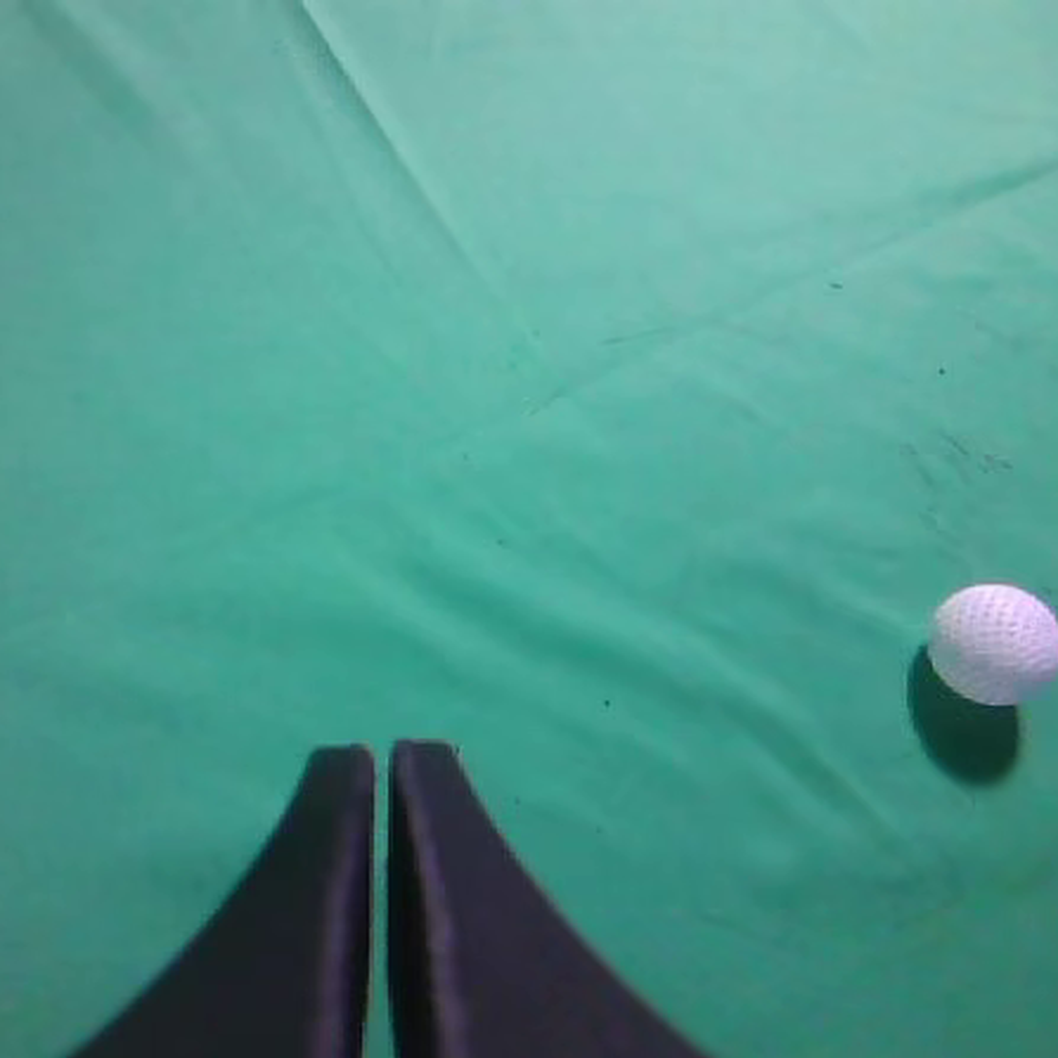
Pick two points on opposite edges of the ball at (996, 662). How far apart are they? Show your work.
Physical size ≈ 3.9 cm
Opposite edges: (996, 585), (996, 704)
Size in the image = 704 - 585 = 119 px
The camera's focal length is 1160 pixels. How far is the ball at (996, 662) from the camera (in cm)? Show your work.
Depth = focal length * physical size / size in the image = 1160 * 3.9 / 119 = 38.0 cm
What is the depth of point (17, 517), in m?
0.367
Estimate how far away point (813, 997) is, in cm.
35.2
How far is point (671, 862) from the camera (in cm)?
36.0
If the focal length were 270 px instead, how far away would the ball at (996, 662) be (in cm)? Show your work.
Depth = focal length * physical size / size in the image = 270 * 3.9 / 119 = 8.8 cm
